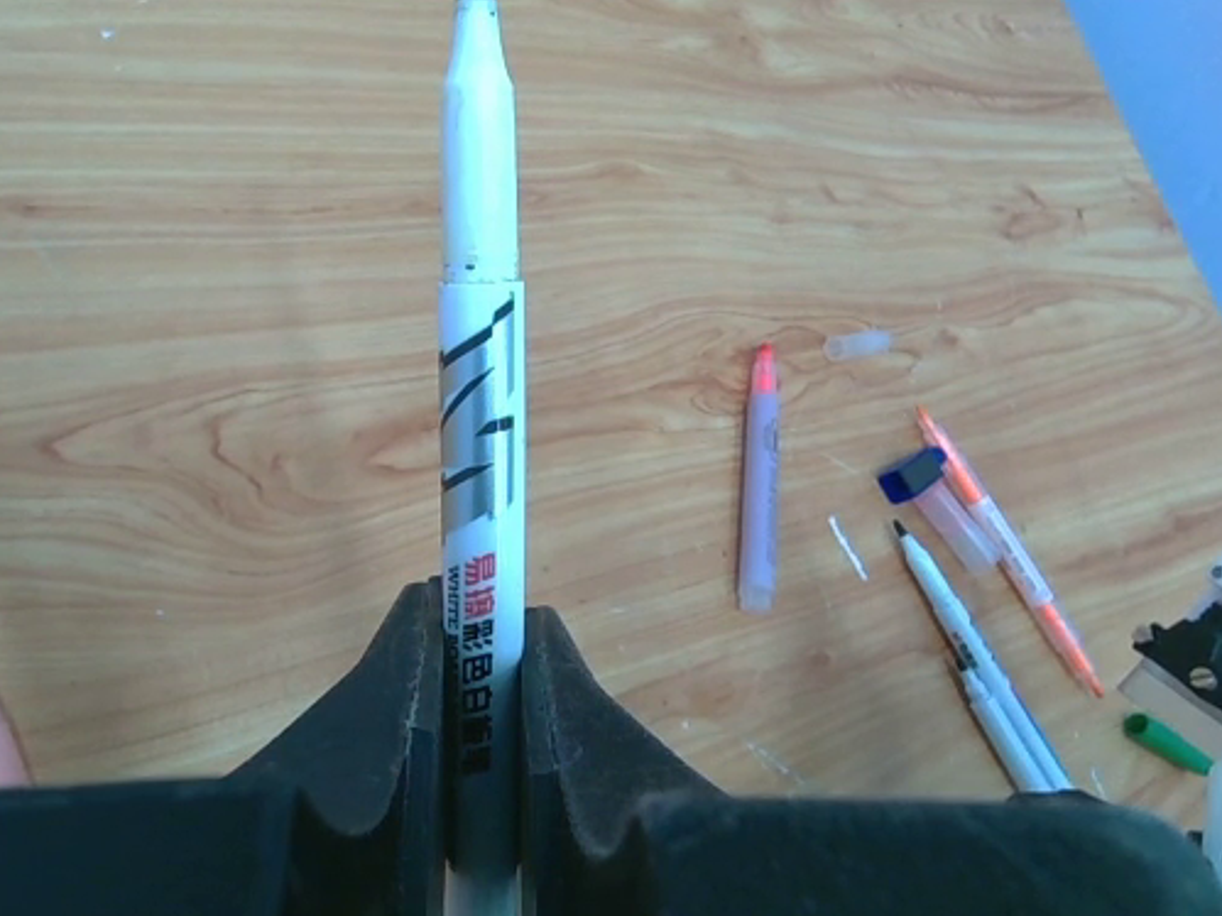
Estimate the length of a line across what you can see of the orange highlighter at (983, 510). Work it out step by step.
True size: about 13.7 cm
Opposite edges: (919, 407), (1100, 695)
Size in the image = sqrt((1100 - 919)^2 + (695 - 407)^2) = 340 px
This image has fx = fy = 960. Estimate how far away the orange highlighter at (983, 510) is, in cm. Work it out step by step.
Distance = focal length * true size / size in the image = 960 * 13.7 / 340 = 38.7 cm
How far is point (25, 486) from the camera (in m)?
0.229
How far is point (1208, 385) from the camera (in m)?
0.519
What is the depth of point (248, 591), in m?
0.245
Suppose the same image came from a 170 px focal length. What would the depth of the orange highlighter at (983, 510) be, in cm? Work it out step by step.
Distance = focal length * true size / size in the image = 170 * 13.7 / 340 = 6.8 cm
